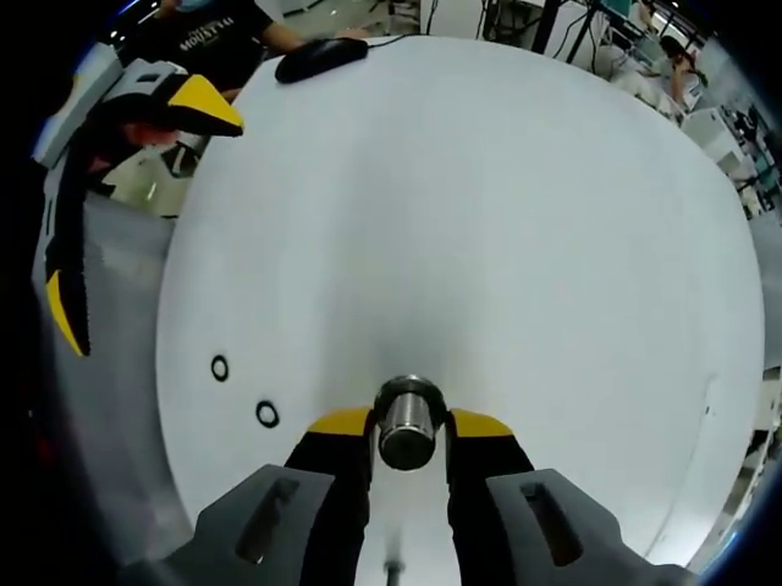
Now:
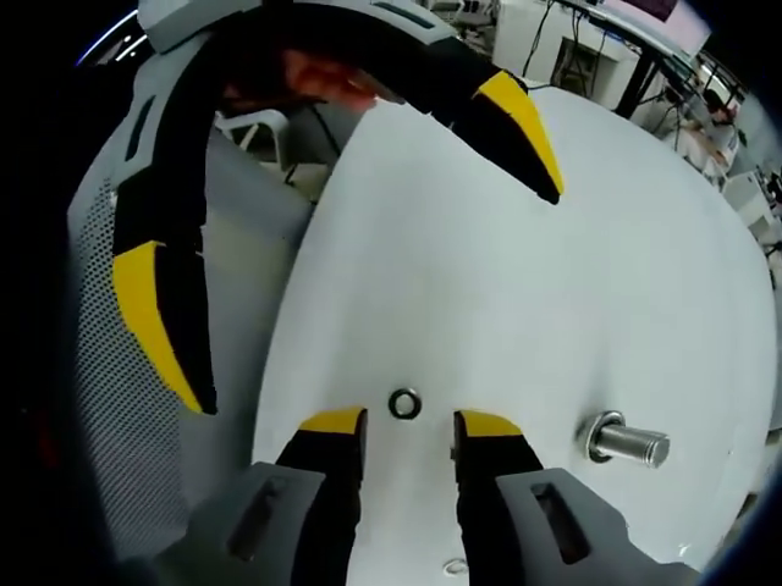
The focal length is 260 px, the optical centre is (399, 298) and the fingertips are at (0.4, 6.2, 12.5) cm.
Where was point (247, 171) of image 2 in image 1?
[119, 211]
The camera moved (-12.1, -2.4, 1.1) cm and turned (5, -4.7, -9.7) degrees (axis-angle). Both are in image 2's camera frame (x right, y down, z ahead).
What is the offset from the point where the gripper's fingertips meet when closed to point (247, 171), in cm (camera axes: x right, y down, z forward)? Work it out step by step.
Same point in image 1: (119, 211)
Lens distortion: too large to triangulate
Estimated depth ≈ 13.3 cm
Right of the camera ≈ -9.9 cm
Down from the camera ≈ -8.3 cm
Offset = (right, down, depth) - fingertips = (-9.9, -8.3, 13.3) - (0.4, 6.2, 12.5) = (-10.3, -14.5, 0.8) cm
Between the fingers? no
